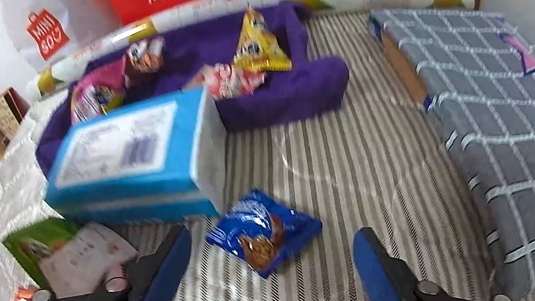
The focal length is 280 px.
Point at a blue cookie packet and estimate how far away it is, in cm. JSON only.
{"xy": [266, 235], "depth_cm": 17.1}
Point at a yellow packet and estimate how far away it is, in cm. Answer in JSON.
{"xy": [259, 45], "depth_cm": 28.2}
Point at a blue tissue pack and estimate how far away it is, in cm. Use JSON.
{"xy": [140, 158], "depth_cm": 17.3}
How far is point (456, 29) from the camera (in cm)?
25.8
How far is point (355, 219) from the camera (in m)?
0.183
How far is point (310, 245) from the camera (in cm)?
17.7
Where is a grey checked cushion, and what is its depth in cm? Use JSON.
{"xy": [505, 131], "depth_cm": 16.6}
